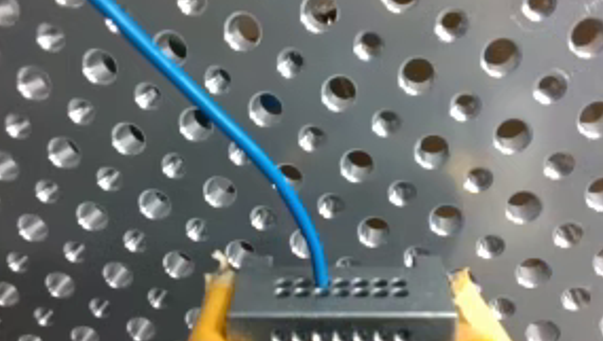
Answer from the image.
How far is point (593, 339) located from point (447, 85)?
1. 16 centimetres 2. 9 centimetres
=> 2
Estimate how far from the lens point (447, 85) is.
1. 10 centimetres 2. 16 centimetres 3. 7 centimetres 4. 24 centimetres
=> 2
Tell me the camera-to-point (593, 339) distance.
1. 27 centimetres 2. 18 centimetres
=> 2
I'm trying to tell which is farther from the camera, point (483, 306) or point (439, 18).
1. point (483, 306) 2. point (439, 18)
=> 2
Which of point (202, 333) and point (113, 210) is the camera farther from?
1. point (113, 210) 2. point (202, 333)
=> 1
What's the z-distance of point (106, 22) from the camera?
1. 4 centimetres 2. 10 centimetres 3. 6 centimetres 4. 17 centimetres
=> 4
